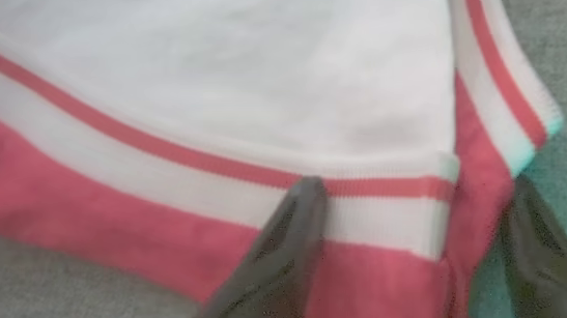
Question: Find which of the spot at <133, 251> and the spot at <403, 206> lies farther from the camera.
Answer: the spot at <133, 251>

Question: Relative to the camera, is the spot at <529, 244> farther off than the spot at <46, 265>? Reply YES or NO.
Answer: NO

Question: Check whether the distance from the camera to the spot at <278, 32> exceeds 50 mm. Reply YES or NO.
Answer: YES

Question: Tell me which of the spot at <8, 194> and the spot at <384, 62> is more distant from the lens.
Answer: the spot at <8, 194>

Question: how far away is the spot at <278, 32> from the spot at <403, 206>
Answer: 52 mm

